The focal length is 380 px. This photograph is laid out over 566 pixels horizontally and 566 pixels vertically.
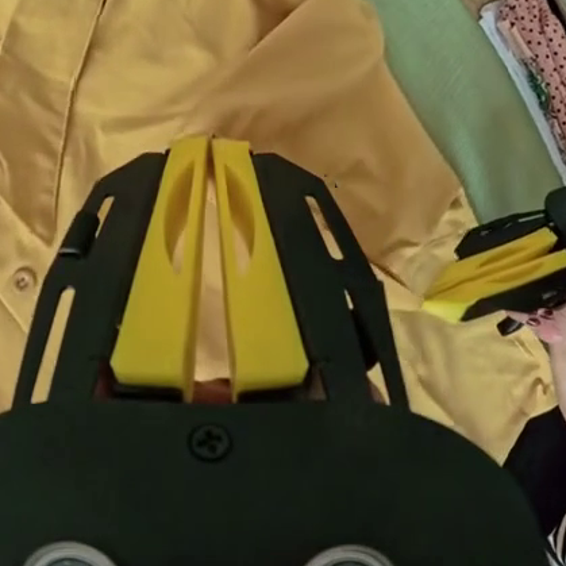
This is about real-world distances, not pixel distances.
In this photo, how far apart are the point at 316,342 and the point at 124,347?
0.036 metres

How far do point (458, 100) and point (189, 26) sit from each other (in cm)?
32.9

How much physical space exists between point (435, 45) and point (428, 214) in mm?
216

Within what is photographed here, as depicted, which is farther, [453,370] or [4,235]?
[453,370]

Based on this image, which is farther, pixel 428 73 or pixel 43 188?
pixel 428 73

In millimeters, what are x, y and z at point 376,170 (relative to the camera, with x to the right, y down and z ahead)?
(78, -87, 301)

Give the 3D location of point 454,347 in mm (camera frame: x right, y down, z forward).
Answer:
(171, 73, 375)

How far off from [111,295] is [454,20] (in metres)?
0.534

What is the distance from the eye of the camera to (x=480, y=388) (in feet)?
1.296

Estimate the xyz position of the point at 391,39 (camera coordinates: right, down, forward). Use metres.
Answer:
(0.122, -0.236, 0.329)

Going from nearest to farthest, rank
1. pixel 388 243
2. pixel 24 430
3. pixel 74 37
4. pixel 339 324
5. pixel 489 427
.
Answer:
1. pixel 24 430
2. pixel 339 324
3. pixel 74 37
4. pixel 388 243
5. pixel 489 427

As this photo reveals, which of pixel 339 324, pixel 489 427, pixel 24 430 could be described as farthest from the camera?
pixel 489 427

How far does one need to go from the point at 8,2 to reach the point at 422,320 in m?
0.402

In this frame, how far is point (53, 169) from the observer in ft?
0.566

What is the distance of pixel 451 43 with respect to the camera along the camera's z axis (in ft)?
1.271

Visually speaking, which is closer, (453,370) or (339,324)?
(339,324)

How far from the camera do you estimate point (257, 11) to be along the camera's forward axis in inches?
9.34

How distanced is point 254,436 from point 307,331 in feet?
0.081

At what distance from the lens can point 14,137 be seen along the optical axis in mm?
145

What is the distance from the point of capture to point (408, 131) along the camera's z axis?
1.040ft

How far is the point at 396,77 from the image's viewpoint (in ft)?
1.091

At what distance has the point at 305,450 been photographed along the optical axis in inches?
2.31

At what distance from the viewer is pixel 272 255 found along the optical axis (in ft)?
0.286
